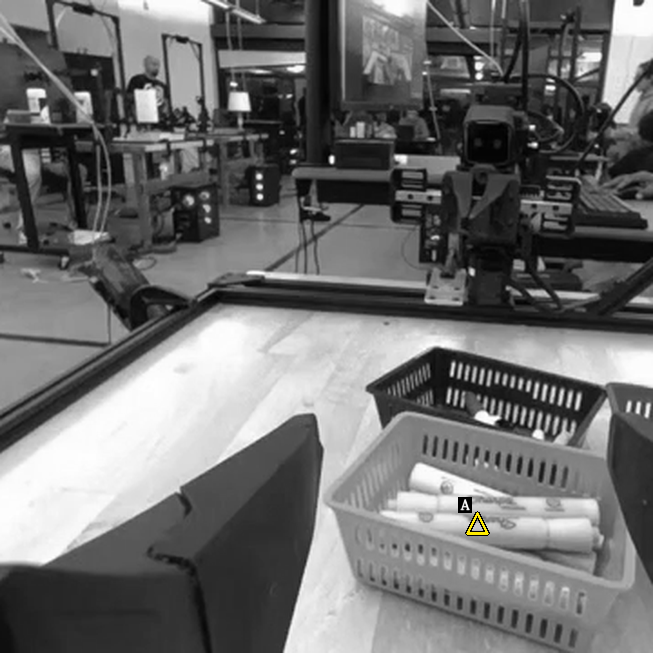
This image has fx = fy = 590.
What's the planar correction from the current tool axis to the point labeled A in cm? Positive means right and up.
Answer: (2.9, -15.5)
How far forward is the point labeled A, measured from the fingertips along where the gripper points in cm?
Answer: 17.4
